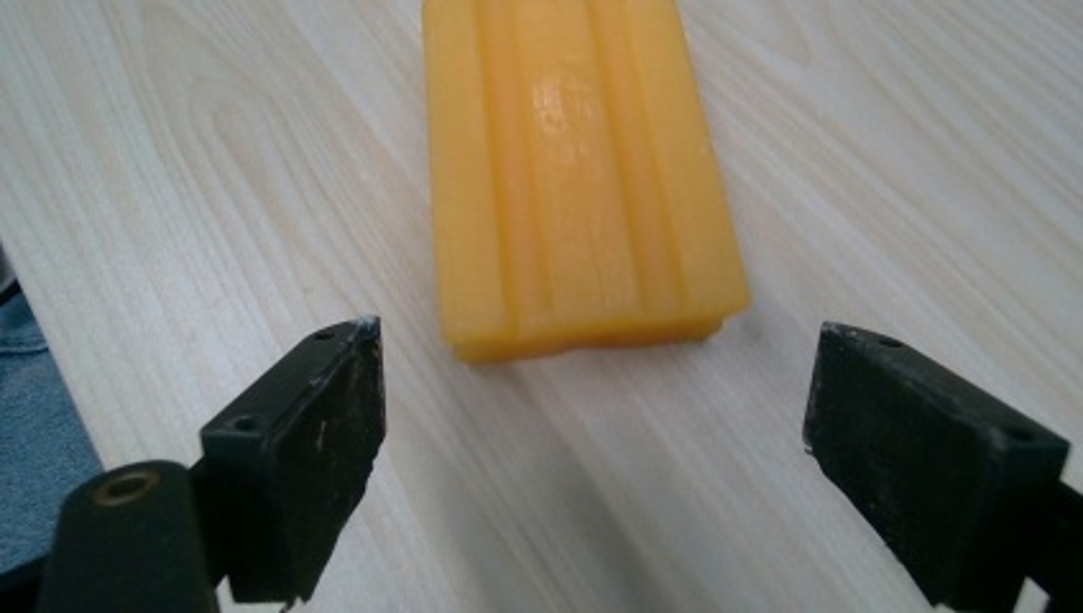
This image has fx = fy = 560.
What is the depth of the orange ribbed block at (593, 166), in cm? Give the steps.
Actual span ~ 6.8 cm
Endpoints: (434, 183), (711, 155)
Span in the image = sqrt((711 - 434)**2 + (183 - 155)**2) = 278 px
Depth = focal length * actual span / span in the image = 560 * 6.8 / 278 = 13.7 cm
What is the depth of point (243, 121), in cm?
17.4
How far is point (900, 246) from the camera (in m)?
0.159
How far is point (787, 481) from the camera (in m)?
0.141
